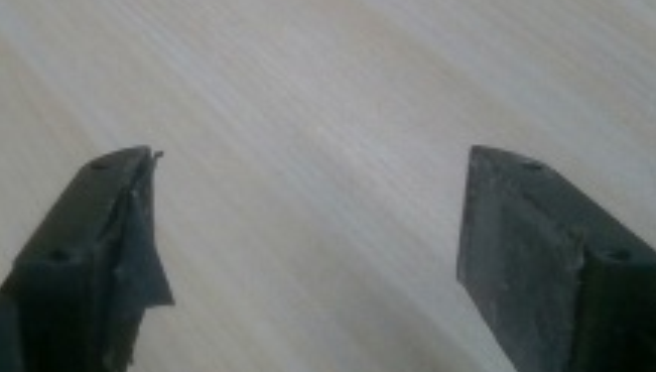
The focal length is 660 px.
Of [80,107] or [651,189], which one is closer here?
[651,189]

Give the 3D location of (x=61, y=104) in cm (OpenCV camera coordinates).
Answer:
(-7.6, -2.3, 17.8)

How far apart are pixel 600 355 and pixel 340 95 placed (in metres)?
0.106

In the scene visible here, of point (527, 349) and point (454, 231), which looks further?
point (454, 231)

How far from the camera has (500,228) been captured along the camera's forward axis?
9.6 cm

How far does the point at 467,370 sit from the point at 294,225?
4.9 cm

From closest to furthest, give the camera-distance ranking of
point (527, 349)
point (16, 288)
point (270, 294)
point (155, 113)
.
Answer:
point (16, 288) → point (527, 349) → point (270, 294) → point (155, 113)

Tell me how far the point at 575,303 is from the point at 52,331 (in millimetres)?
57

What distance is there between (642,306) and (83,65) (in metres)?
0.157

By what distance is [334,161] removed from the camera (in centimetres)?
16.4

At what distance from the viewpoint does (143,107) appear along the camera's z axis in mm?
175

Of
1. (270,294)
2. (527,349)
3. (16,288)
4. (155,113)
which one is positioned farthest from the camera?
(155,113)

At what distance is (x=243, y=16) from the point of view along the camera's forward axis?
0.184m

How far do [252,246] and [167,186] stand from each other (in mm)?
28

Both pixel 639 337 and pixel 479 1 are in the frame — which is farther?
pixel 479 1

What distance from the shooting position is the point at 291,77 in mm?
174

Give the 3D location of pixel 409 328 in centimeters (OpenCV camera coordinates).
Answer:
(1.7, 3.0, 14.7)

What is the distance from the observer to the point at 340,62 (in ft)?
0.572

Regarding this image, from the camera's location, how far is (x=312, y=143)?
0.166 m

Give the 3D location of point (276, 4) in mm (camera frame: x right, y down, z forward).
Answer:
(-15, -52, 184)

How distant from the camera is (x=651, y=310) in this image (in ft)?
0.247

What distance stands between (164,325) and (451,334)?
64 millimetres

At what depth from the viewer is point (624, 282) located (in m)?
0.074
